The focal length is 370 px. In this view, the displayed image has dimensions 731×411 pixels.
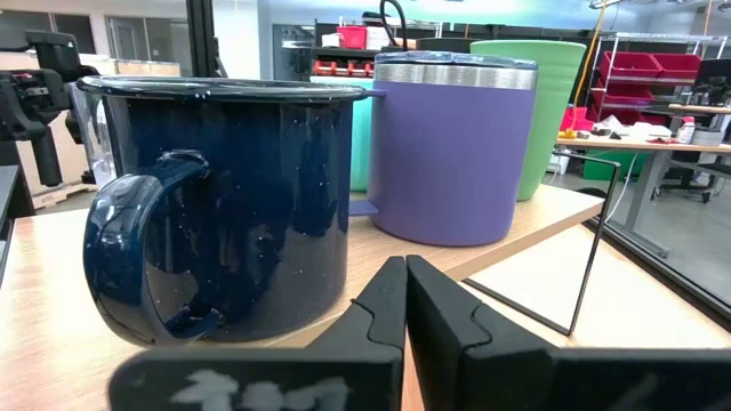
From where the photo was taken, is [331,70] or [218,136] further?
[331,70]

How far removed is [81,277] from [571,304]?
45.7 centimetres

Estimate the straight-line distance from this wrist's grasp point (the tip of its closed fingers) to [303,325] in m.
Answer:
0.054

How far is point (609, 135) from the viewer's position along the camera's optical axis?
250.8 cm

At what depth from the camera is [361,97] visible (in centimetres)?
13.2

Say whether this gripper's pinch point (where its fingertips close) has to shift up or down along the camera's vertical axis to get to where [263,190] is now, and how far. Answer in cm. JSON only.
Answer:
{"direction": "up", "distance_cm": 2.4}

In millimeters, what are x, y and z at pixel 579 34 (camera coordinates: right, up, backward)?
(2806, 2285, -4830)

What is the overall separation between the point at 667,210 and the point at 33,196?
5451 millimetres

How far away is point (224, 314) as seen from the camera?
12.4 centimetres

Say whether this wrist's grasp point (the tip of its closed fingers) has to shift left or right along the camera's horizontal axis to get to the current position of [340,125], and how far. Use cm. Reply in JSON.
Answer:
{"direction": "left", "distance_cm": 2.0}

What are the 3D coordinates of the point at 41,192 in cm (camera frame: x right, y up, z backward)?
(-255.3, 12.0, -286.2)

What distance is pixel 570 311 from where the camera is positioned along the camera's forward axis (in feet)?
1.356

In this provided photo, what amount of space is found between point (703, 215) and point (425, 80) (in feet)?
14.584

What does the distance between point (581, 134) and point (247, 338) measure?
8.954 feet

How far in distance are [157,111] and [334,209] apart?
6.5 centimetres

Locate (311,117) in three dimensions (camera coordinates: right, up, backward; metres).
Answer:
(-0.017, 0.028, -0.115)

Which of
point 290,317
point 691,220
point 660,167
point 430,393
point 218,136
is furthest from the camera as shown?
point 691,220

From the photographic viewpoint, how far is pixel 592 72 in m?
4.546

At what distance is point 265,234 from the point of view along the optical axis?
0.119 metres

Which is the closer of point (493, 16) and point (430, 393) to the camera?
point (430, 393)

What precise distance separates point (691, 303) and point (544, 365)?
548 mm

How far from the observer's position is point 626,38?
442.2 cm

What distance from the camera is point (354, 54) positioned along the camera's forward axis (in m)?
2.213

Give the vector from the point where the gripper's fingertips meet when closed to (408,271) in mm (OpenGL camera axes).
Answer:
(0, 3, 18)

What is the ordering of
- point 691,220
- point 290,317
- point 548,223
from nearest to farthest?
1. point 290,317
2. point 548,223
3. point 691,220

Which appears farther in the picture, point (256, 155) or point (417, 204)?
point (417, 204)

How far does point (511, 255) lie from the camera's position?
239 millimetres
